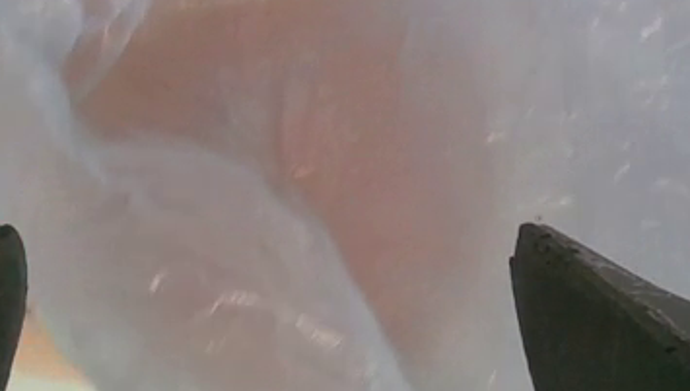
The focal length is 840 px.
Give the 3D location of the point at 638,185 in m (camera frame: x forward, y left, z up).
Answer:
(0.306, -0.103, 0.004)

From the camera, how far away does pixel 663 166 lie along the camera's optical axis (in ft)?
1.00

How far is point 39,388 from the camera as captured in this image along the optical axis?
1.581ft

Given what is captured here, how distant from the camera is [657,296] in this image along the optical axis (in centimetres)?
11.3

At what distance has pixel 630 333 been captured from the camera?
0.10m

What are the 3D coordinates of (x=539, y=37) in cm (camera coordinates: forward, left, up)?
(31.2, -7.1, 5.9)

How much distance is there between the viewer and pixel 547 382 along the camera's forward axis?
0.14 metres

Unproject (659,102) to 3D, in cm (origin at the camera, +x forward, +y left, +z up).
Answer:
(30.8, -11.2, 3.4)

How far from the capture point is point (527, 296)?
0.14 m

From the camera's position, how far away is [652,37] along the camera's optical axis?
0.31 metres

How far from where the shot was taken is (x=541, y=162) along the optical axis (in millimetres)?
308

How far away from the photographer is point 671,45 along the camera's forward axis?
31.1 cm
